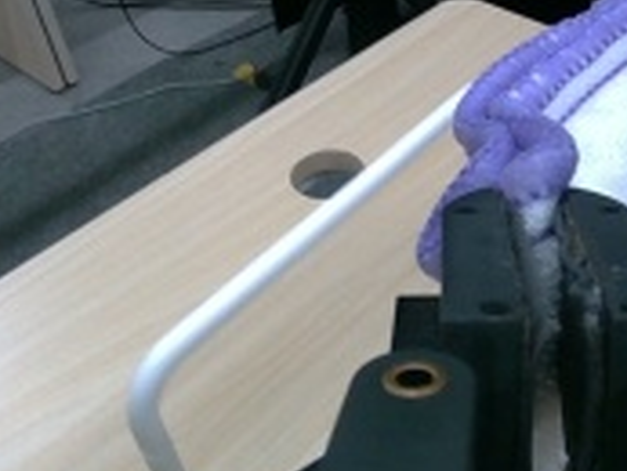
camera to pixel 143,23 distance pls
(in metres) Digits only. 1.900
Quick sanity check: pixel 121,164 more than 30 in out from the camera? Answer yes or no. yes
